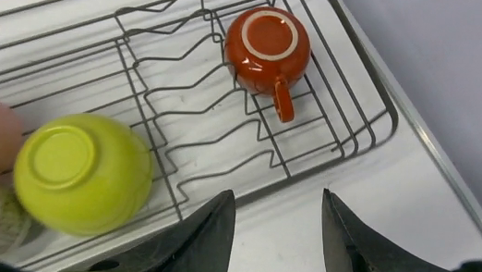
Input: In the camera's view, shifting the gripper which way, left or right, would narrow the sideways gap to the cup?
Output: left
Input: If the orange mug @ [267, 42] were shoved sideways into the cup, which side of the orange mug would take the hit, left or right, as the camera sees it?
Output: left
Input: Which vertical edge of the frame is not the closest one to the rack @ [139, 61], right or left?
Output: right
Input: Going by the picture, should the bowl @ [84, 167] be shifted left or right to make it more off-centre?
Output: left
Input: To crop the orange mug out of the photo while keeping the cup, which edge should you trim from: top or bottom?
Output: top
